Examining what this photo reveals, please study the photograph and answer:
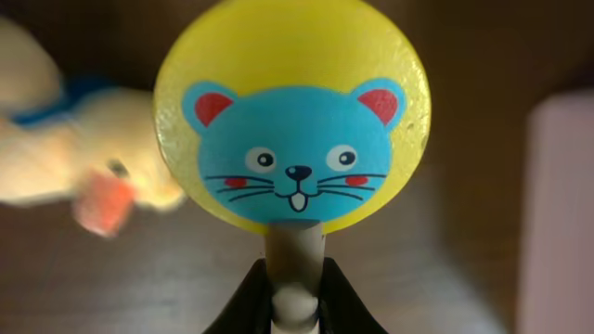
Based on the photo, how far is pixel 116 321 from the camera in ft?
0.754

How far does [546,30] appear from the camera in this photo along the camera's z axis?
0.500 feet

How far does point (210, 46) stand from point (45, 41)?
17.0cm

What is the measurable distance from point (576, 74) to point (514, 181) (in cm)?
6.4

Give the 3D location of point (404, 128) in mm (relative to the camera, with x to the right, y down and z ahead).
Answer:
(24, -9, 70)

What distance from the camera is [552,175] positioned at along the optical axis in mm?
176

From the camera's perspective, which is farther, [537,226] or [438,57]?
[537,226]

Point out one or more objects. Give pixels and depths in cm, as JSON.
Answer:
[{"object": "yellow disc", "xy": [292, 111], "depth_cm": 6.6}, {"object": "plush toy", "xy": [65, 158], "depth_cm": 14.0}]

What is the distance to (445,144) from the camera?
0.570ft

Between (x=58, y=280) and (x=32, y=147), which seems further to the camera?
(x=58, y=280)

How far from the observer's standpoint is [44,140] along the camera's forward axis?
0.449 feet

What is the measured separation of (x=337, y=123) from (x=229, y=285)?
0.600 ft

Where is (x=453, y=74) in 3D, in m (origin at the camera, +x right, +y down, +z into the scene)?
(0.084, -0.050, 0.161)

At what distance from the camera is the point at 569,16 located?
0.150m

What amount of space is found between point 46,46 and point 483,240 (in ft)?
0.939

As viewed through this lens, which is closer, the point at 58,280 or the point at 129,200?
the point at 129,200

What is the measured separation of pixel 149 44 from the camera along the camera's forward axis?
0.544 ft

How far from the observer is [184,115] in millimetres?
68
